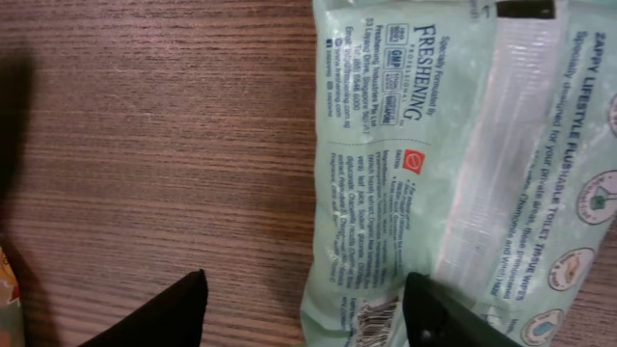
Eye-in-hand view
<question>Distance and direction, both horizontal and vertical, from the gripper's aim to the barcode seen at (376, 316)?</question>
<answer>2.2 centimetres right and 1.0 centimetres down</answer>
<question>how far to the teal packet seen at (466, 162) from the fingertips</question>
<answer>5.7 centimetres</answer>
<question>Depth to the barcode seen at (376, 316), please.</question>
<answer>9.7 centimetres</answer>
